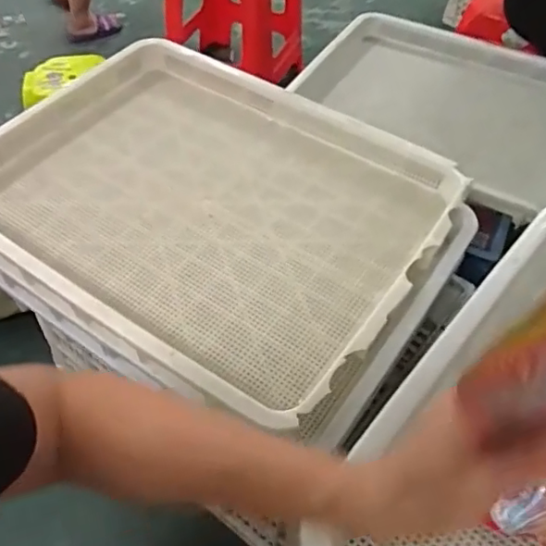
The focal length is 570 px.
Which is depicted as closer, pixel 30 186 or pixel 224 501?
pixel 224 501

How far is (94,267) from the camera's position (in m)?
0.747

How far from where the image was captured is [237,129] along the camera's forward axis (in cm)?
93.6

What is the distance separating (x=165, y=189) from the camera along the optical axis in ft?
2.766

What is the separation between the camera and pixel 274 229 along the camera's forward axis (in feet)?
2.658

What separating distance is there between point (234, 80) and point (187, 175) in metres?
0.237

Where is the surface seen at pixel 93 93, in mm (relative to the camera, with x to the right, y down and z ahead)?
(-299, -301, 952)

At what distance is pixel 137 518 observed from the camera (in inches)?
42.30

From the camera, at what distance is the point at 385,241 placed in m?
0.798

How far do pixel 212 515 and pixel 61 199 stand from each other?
64.3 cm

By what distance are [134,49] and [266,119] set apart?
0.283 metres

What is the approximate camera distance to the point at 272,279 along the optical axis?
0.752 meters

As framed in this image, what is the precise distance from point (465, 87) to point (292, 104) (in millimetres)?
510

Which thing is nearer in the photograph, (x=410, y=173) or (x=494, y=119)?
(x=410, y=173)

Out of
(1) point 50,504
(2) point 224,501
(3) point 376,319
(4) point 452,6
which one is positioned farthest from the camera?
(4) point 452,6

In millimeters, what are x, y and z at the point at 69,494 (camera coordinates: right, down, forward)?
(-390, 425, 1072)

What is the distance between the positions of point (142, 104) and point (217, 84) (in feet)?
0.439

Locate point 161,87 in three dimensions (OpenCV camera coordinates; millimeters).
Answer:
(-195, -324, 998)

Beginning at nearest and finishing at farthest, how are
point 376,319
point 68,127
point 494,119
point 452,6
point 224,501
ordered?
point 224,501
point 376,319
point 68,127
point 494,119
point 452,6

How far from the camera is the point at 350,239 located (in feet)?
2.616

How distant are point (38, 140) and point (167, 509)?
714 millimetres

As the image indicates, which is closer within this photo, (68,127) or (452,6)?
(68,127)

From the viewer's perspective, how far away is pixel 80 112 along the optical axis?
935 mm
